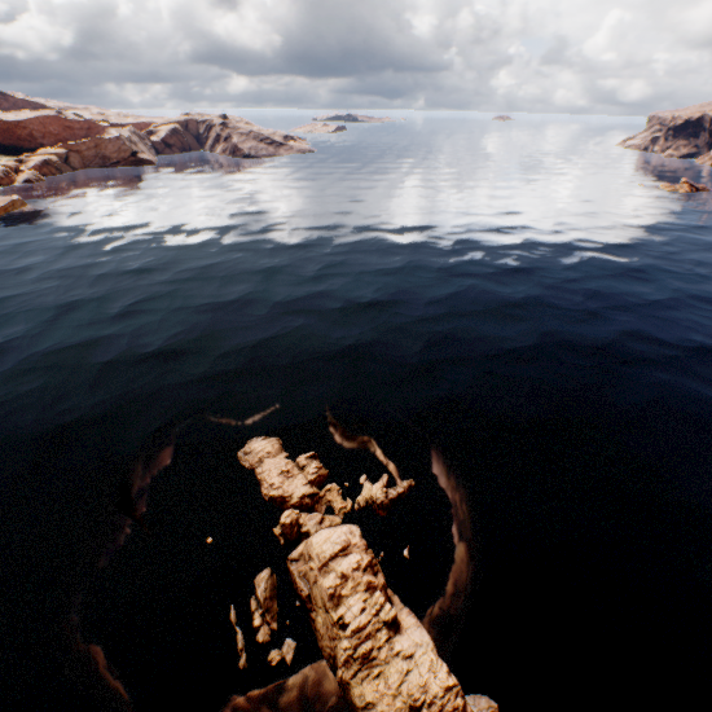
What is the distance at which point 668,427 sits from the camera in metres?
26.3

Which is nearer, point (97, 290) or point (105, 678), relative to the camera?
point (105, 678)

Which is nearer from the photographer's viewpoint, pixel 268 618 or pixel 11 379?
pixel 268 618

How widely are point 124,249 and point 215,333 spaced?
28269mm

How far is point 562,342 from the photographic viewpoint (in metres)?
34.9

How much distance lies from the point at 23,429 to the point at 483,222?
2501 inches

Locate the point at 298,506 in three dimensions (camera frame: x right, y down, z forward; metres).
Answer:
(-2.85, 7.44, 20.65)

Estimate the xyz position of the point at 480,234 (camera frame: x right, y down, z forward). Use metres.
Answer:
(18.32, -17.78, 60.51)

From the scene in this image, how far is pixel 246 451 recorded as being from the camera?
77.6 feet

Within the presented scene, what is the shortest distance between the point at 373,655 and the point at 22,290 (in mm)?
47933

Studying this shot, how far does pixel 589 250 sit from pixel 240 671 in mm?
58971

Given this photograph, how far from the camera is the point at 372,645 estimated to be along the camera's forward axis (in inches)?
573

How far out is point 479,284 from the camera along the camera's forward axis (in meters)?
45.1

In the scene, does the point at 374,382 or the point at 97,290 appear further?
the point at 97,290

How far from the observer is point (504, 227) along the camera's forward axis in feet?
210

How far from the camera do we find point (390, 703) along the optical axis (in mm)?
13626

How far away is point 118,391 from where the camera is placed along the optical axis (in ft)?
93.7

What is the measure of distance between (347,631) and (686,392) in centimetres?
2859

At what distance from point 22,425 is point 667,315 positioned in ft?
173

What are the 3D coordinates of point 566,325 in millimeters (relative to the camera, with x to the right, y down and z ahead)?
(18935, -2765, 37460)

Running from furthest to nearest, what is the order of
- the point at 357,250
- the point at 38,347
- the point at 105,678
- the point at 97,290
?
the point at 357,250
the point at 97,290
the point at 38,347
the point at 105,678

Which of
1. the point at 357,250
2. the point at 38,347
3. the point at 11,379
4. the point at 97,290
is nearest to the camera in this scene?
the point at 11,379

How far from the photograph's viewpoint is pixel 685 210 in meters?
74.3
